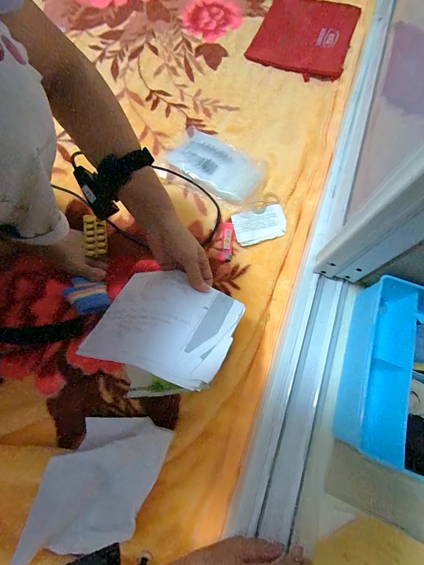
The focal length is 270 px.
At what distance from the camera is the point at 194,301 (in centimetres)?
36.8

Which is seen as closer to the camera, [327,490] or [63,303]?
[327,490]

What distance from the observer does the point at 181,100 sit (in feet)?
2.101

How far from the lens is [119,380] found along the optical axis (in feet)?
1.408

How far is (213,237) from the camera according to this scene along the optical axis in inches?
20.61

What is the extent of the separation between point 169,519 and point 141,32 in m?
1.070

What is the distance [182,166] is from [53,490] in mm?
579

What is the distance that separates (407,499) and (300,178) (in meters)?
0.558

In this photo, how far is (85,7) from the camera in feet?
2.470

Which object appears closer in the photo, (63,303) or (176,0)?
(63,303)

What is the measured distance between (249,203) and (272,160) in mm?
141

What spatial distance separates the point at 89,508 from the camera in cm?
38.0

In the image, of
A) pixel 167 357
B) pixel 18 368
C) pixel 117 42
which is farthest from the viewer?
pixel 117 42

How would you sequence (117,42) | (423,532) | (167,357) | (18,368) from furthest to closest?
(117,42) > (18,368) > (423,532) > (167,357)

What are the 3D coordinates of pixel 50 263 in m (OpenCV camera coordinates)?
(-0.285, -0.035, 0.495)

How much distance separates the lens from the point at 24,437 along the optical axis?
0.407m

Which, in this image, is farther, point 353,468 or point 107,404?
point 107,404

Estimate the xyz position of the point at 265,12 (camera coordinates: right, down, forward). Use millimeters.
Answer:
(151, -757, 747)

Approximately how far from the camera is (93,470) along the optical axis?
38.3 cm

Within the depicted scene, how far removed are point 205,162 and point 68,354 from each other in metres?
0.447

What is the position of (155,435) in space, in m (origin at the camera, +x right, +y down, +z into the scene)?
(-0.077, 0.213, 0.386)

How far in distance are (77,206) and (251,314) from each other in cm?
39.0

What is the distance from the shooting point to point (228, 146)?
0.601 meters
